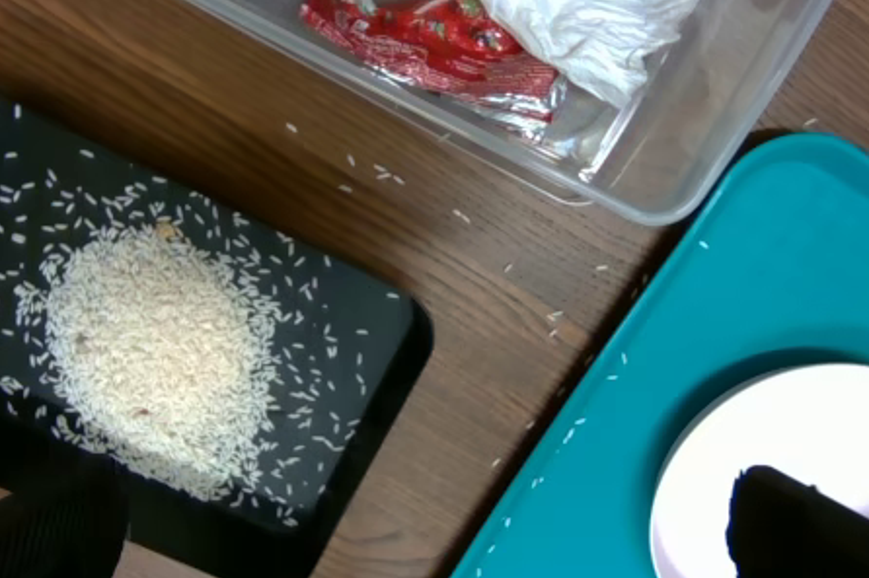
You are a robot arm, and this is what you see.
The off-center distance of the red wrapper from the gripper centerline is 3 mm right.
The lateral correction needed for the small plate located at (838, 423) is to the right.
The separation between the fingertips and the teal tray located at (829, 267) measures 334 mm.
To aim directly at the red wrapper, the end effector must shift, in its own camera frame, up.
Projected onto the approach axis, the distance from the fingertips to the red wrapper comes to 236 mm.
The fingertips would draw level with the small plate located at (838, 423) after a forward move of 215 mm.
